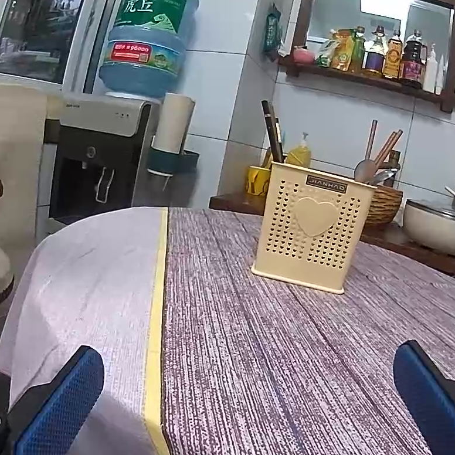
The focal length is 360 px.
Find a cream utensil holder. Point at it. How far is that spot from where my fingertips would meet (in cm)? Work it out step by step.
Where the fingertips would meet: at (248, 336), depth ≈ 13.1 cm
Cream utensil holder: at (314, 213), depth ≈ 46.0 cm
Forward = object depth - fingertip depth = 46.0 - 13.1 = 32.9 cm
Right of the fingertips ≈ 8.5 cm
Down from the fingertips ≈ -7.3 cm
Total distance = √(forward² + right² + down²) = √(32.9² + 8.5² + (-7.3)²) = 34.8 cm
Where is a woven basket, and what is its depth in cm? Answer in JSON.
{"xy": [386, 203], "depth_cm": 104.5}
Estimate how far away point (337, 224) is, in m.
0.46
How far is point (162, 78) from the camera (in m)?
1.00
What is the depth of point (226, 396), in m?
0.23
